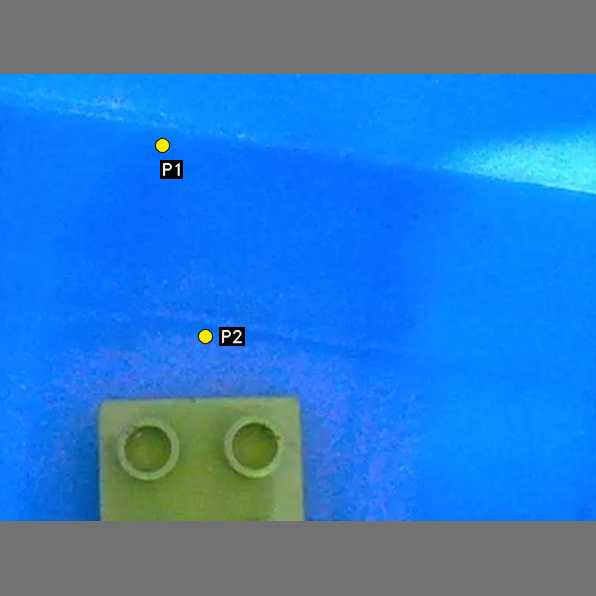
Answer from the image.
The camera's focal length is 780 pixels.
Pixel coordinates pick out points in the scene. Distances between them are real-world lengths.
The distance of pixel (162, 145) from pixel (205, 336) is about 33 mm.
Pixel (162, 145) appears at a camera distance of 133 mm.
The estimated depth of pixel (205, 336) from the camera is 129 mm.
